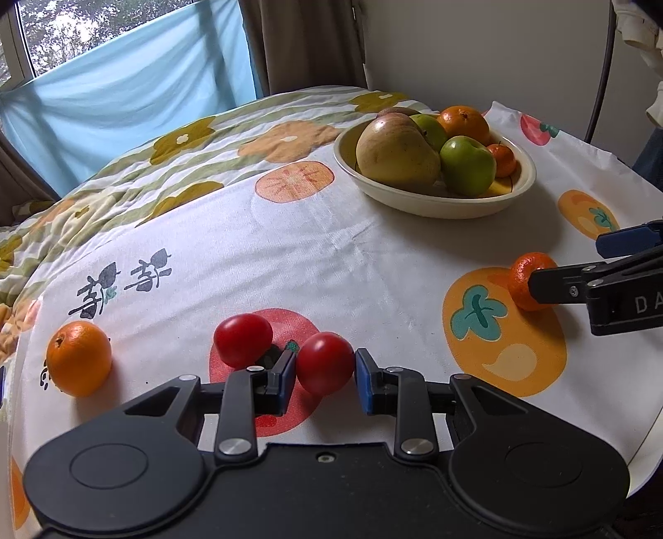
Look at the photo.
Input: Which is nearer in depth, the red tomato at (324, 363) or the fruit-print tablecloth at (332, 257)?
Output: red tomato
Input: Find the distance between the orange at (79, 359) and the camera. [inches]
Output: 6.1
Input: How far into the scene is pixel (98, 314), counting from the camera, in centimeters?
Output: 22.5
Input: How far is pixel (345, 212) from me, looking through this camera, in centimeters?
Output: 26.2
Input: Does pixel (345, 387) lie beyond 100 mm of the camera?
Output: Yes
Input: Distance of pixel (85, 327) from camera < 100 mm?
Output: No
